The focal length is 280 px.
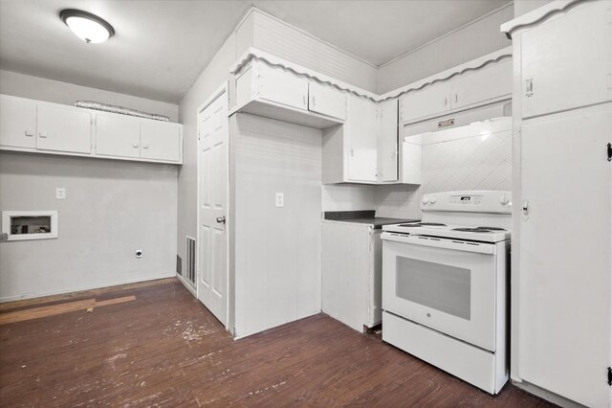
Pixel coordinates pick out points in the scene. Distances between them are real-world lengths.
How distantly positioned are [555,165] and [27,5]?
12.1ft

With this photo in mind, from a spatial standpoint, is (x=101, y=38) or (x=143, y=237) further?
(x=143, y=237)

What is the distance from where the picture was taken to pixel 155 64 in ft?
9.75

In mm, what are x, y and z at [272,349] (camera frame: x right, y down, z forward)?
(-262, 1116, 2121)

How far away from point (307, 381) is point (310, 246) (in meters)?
1.21

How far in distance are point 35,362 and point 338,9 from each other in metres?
3.39

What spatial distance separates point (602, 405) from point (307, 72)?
105 inches

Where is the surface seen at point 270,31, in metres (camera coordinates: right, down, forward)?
(-0.28, -1.36, 2.16)

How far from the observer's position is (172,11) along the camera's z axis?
2148 mm

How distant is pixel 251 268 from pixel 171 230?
2.30 m

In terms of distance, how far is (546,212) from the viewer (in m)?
1.53

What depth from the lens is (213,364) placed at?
75.6 inches

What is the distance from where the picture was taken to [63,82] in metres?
3.37

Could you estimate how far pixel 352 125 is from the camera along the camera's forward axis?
102 inches

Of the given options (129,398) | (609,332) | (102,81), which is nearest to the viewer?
(609,332)

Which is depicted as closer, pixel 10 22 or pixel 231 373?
pixel 231 373

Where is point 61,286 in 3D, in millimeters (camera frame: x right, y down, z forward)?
(-2968, 1005, 3344)

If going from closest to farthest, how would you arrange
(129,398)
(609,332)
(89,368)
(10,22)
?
(609,332), (129,398), (89,368), (10,22)

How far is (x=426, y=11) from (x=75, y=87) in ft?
13.2

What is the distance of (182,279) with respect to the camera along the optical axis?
3.80 meters

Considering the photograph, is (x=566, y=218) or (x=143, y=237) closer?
(x=566, y=218)

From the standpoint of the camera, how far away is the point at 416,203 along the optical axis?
280cm

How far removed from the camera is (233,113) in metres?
2.28
